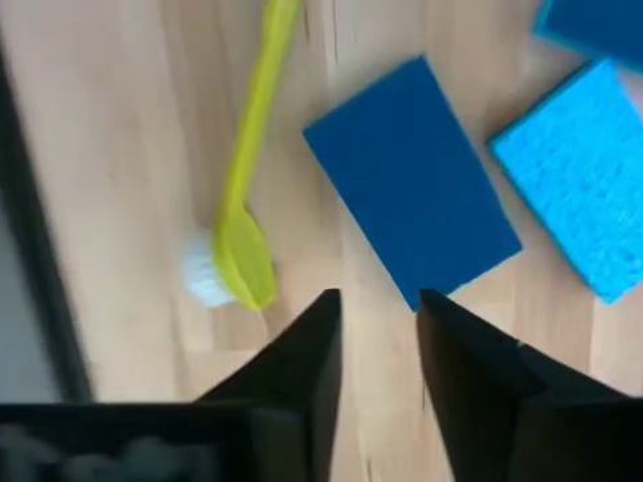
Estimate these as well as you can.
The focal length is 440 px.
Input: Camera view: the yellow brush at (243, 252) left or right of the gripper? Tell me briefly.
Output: Left.
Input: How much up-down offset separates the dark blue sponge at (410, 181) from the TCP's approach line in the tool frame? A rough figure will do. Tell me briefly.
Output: Just 1 cm up.
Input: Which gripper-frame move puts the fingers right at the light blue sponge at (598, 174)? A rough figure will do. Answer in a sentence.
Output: The fingertips need to go 11 cm right, 1 cm up and 11 cm forward.
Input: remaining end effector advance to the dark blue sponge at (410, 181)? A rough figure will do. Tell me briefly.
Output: 10 cm in the pointing direction.
